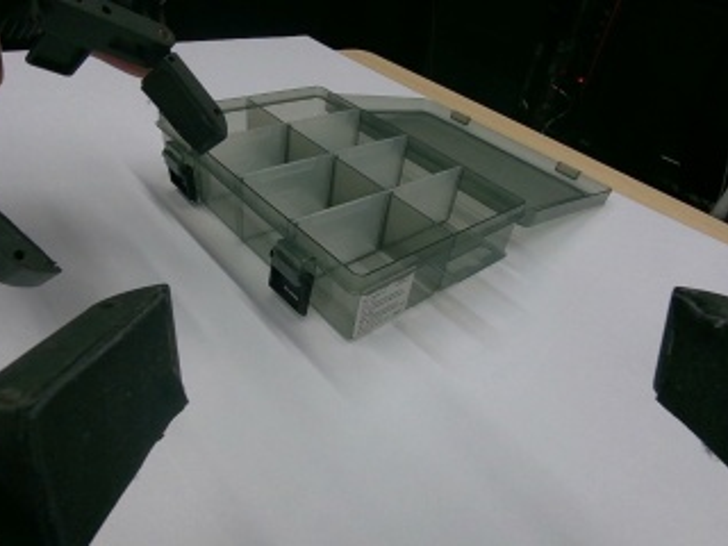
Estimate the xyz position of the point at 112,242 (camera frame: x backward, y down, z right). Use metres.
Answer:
(-0.270, -0.017, -0.136)

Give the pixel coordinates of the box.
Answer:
[349, 194]

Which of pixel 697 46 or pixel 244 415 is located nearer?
pixel 244 415

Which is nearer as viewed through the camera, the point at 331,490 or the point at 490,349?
the point at 331,490

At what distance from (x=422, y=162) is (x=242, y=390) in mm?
195

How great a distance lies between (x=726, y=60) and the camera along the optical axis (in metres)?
1.502

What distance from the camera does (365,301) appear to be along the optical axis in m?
0.217

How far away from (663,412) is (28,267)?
26.0cm

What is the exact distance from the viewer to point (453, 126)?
1.500ft

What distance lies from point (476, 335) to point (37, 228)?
24.2cm

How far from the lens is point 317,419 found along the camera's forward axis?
20.1 centimetres

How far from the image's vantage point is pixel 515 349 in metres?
0.246

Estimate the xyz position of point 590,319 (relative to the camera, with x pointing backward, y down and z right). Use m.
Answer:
(-0.271, 0.026, 0.126)

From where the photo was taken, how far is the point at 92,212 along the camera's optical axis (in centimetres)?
28.8

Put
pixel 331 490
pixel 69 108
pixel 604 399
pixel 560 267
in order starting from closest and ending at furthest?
pixel 331 490, pixel 604 399, pixel 560 267, pixel 69 108

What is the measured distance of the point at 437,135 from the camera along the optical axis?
43.9 centimetres

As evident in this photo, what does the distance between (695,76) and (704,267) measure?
1654 mm

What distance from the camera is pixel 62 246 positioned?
26.2cm
